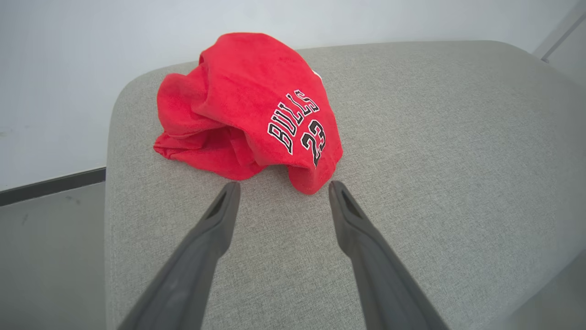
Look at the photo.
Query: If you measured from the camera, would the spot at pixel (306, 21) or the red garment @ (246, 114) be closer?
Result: The red garment @ (246, 114)
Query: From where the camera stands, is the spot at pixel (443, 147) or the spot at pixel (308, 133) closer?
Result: The spot at pixel (308, 133)
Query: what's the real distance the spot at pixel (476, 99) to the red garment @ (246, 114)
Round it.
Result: Around 39 centimeters
